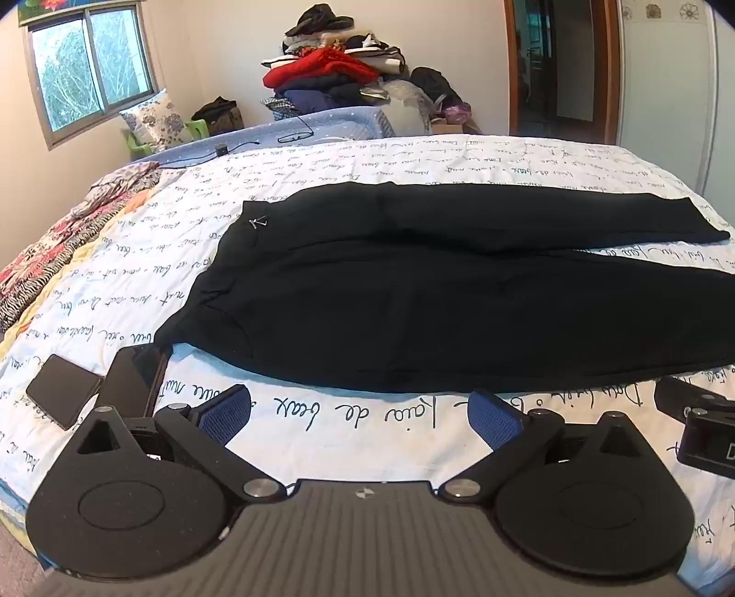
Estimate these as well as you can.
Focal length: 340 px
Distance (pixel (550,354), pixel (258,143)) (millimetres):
1295
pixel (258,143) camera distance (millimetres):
1188
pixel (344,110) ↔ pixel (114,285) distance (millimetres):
1060
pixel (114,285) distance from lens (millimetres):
423
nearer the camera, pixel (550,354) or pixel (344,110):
pixel (550,354)
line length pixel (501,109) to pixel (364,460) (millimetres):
2735
